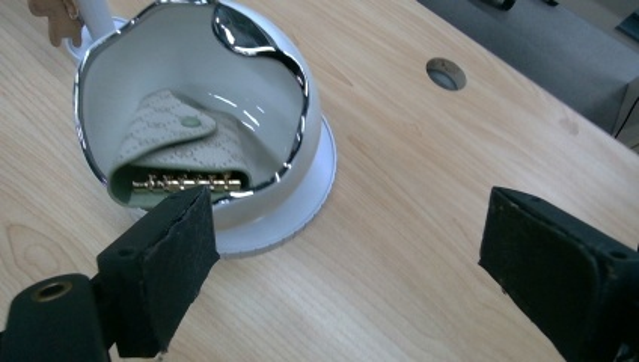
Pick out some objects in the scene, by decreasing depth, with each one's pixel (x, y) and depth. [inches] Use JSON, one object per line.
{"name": "white round plate", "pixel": [259, 236], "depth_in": 8.9}
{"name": "white bowl", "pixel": [225, 56], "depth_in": 8.4}

